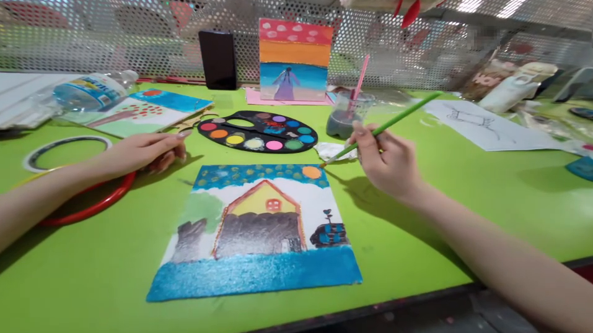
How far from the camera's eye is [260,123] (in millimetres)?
377

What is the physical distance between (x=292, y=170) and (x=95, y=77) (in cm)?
42.9

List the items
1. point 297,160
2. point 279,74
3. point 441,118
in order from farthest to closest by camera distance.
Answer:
1. point 441,118
2. point 279,74
3. point 297,160

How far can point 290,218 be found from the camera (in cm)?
24.1

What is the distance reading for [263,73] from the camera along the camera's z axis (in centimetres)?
42.4

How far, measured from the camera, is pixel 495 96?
22.04 inches

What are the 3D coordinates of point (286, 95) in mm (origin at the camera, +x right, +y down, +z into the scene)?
(-25, -238, 464)

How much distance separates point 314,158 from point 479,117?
0.551 meters

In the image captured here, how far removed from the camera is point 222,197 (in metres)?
0.248

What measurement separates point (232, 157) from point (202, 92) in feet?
0.961

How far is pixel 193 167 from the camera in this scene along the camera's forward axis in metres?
0.279

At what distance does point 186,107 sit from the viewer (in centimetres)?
37.1

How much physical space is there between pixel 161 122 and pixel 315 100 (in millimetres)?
351

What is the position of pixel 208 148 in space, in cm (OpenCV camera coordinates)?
(-14.3, -3.9, 31.1)

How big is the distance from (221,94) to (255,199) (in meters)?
0.386

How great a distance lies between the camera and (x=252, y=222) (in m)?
0.231

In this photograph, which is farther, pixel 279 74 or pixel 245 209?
pixel 279 74

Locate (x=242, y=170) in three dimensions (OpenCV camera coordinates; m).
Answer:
(-0.077, 0.006, 0.284)

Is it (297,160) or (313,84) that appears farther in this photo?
(313,84)

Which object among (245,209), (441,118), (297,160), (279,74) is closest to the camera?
(245,209)

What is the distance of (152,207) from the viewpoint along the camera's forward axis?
0.751 ft

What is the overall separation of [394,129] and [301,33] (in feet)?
1.199
